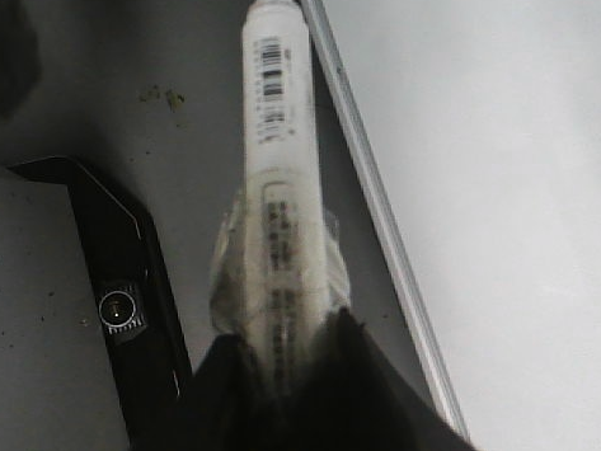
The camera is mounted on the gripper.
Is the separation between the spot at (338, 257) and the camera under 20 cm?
yes

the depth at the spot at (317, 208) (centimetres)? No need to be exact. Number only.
13

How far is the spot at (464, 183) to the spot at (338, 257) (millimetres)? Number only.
248

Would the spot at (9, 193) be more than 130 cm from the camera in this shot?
no

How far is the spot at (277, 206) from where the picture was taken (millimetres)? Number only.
127

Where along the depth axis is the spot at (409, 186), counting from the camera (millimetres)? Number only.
391

